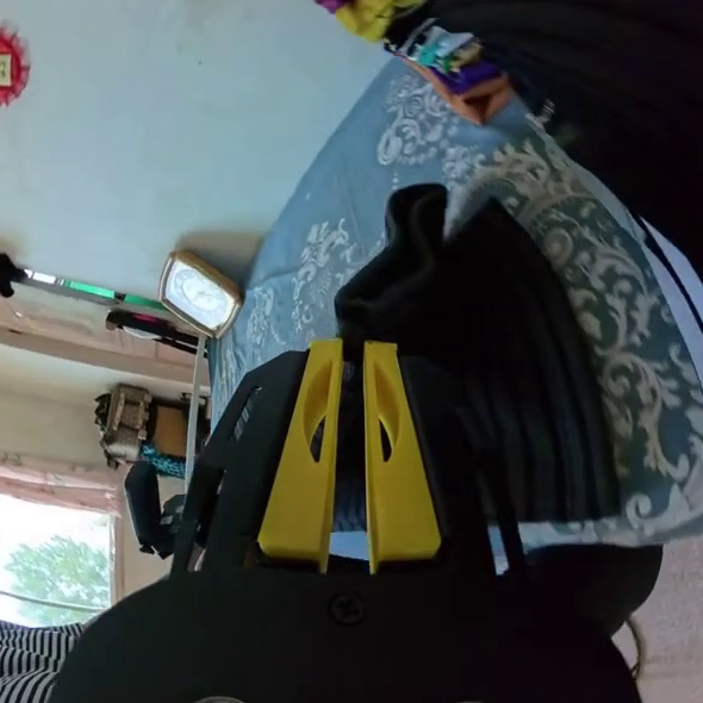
Estimate the real-world distance between pixel (304, 298) and pixel (390, 134). No need to be exact.
Answer: Approximately 46 centimeters.
how far away is pixel (593, 311) from the camera in this shot
No need to be exact.
Answer: Close to 26 centimeters.
I want to know how far pixel (423, 170) is from the camera. No need to be exact.
Answer: The depth is 53 centimeters.
Let me check the distance from pixel (282, 197) to pixel (593, 311). No need to be exact.
Answer: Close to 115 centimeters.
Depth estimate for pixel (390, 134), please. No need to be exact.
Answer: Pixel (390, 134) sits about 65 centimeters away.
